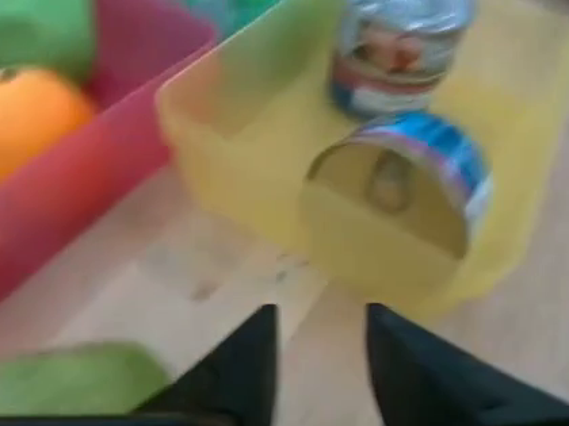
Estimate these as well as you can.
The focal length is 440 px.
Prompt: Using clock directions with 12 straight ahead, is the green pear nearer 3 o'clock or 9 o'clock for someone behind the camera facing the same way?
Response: 9 o'clock

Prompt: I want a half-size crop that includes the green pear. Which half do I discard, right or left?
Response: right

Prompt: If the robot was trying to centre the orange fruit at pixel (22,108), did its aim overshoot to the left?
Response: no

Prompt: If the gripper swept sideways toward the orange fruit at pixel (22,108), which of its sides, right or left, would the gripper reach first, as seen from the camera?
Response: right

